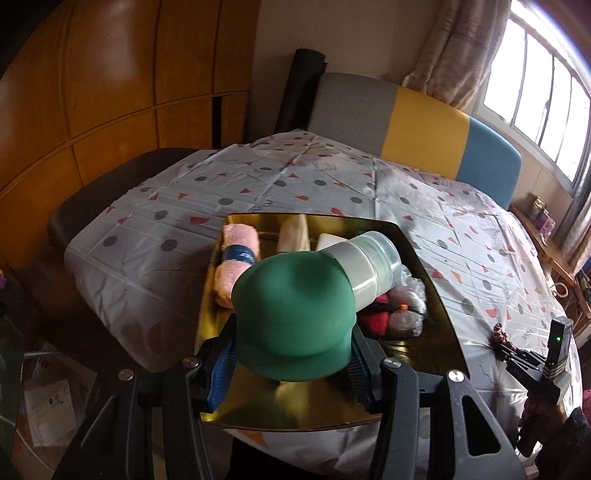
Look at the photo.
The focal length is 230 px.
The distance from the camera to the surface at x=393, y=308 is 238mm.
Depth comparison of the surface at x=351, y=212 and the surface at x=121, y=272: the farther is the surface at x=351, y=212.
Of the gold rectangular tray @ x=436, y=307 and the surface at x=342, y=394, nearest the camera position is the surface at x=342, y=394.
